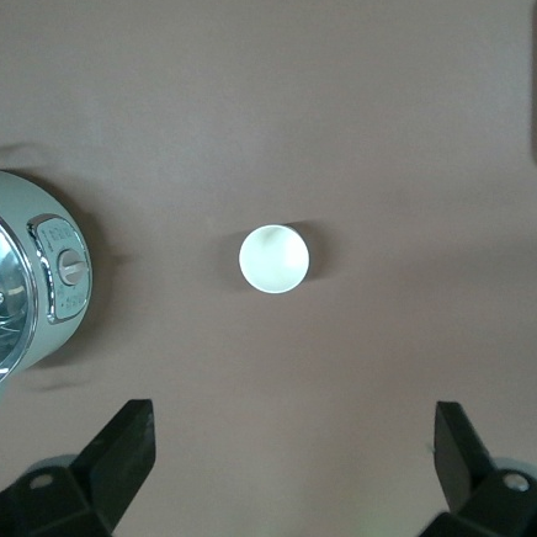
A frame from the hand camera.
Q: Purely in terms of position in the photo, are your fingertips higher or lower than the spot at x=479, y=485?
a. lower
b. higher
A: b
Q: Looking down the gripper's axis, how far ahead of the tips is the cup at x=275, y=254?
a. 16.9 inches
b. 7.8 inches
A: a
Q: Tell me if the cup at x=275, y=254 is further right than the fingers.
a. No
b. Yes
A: a
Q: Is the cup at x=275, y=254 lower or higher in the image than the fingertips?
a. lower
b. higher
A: b
